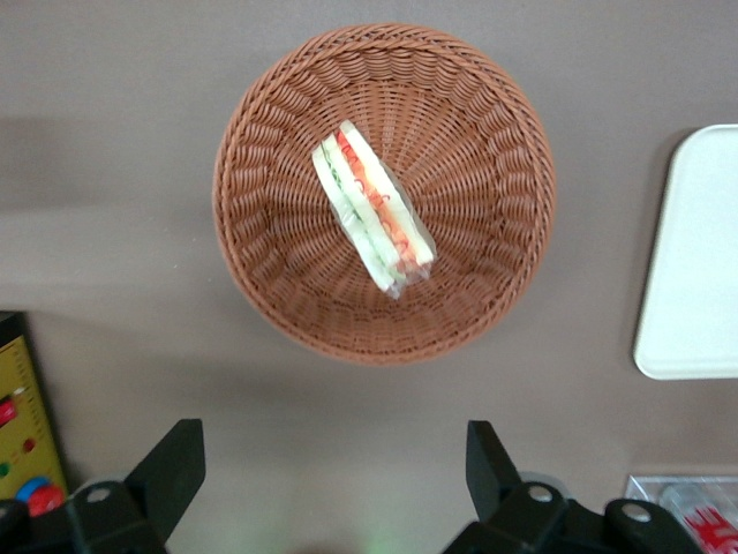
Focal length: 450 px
<question>Is the breadth of the sandwich at pixel (x=371, y=207) smaller than 3 centimetres? Return a boolean.</question>
<answer>False</answer>
<question>depth of the sandwich at pixel (x=371, y=207)
A rough figure will do. Say it as you would aloud.</question>
<answer>Thirty-four centimetres</answer>
